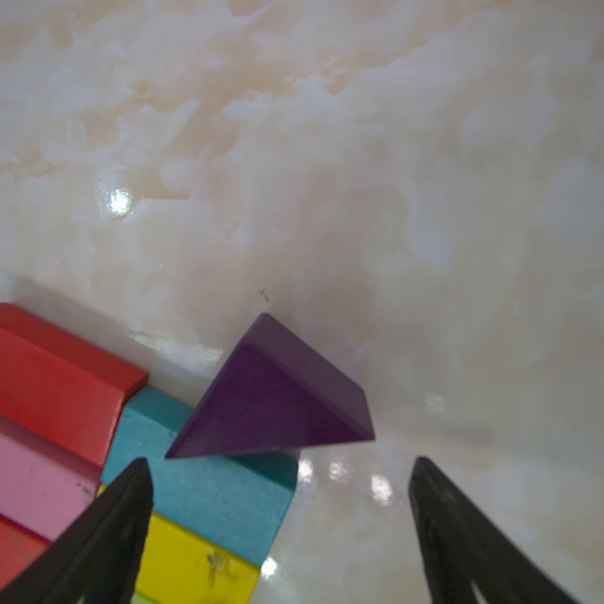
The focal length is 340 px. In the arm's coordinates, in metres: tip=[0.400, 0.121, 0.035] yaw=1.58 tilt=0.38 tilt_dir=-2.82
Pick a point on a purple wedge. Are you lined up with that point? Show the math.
Purple wedge: pixel (274, 397)
Spot straight below the gripper: (290, 435)
Offset right in the picture: about -0.001 m
Offset up in the picture: about 0.025 m
Picture right, in the arm's axes = (cos(yaw), sin(yaw)) = (cos(1.58), sin(1.58)) = (-0.009, 1.000)
Picture up, in the arm's axes = (-sin(yaw), cos(yaw)) = (-1.000, -0.009)
Move = offset right * picture right + offset up * picture up = -0.001 * (-0.009, 1.000) + 0.025 * (-1.000, -0.009) = (-0.025, -0.001) m
Goal = tip + move = (0.400, 0.121) + (-0.025, -0.001) = (0.375, 0.120) m
Length of the move = sqrt((-0.025)^2 + (-0.001)^2) = 0.025 m
Lined up (within 0.02 m)? 0.025 >= 0.02, so no
